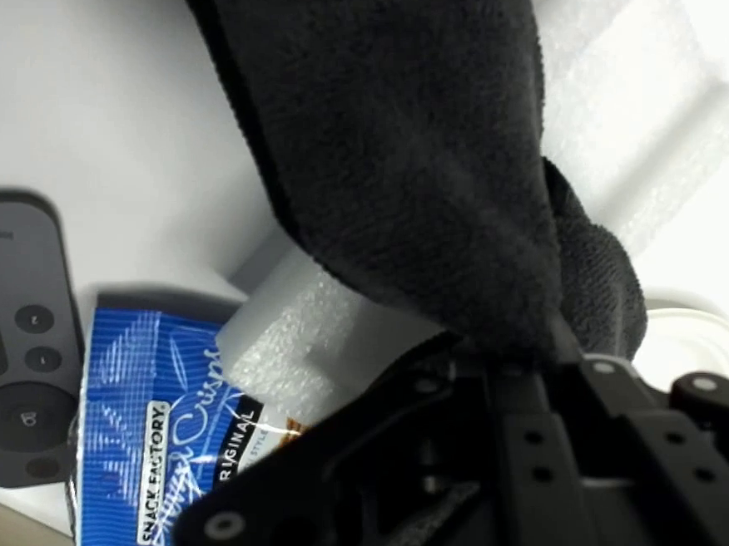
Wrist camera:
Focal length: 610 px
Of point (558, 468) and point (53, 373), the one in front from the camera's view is point (558, 468).
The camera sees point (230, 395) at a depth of 266 millimeters.
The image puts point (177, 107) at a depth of 227 millimeters.
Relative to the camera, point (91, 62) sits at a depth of 213 millimeters.
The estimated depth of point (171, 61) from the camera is 219 millimeters.
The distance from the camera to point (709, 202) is 324 millimeters.
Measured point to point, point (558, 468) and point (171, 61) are 192 millimeters apart.
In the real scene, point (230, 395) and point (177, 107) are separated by 119 millimeters, point to point.
